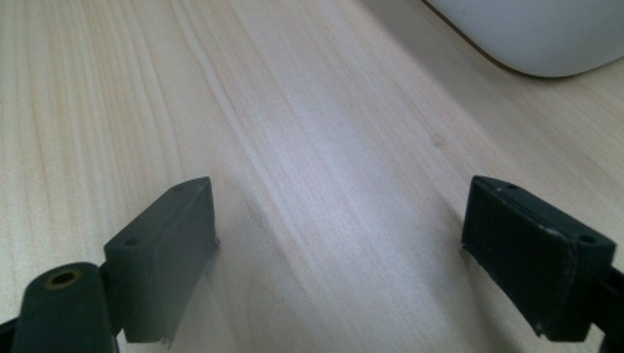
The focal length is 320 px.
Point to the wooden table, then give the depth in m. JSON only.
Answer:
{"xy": [295, 111], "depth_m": 0.127}

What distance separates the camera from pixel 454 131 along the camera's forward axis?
4.75 inches

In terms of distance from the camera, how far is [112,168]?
4.62 inches

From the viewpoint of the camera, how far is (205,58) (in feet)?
0.470

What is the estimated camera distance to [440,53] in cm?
14.1

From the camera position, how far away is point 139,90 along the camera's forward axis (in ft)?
0.443

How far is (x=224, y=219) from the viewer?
106mm

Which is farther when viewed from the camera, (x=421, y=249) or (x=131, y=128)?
(x=131, y=128)

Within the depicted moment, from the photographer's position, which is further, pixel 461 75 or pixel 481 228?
pixel 461 75

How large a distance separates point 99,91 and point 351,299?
13.2 centimetres

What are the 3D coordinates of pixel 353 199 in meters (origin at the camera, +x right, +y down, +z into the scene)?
(0.014, 0.008, 0.108)

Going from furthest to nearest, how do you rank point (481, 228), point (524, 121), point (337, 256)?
point (524, 121) > point (337, 256) > point (481, 228)

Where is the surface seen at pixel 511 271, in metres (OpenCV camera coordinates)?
(0.041, 0.020, 0.065)

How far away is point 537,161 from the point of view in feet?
0.373

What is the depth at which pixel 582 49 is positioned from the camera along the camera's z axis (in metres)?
0.116

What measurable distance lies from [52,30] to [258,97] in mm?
116

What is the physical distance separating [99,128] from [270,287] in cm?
9.4

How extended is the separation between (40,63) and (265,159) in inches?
4.73
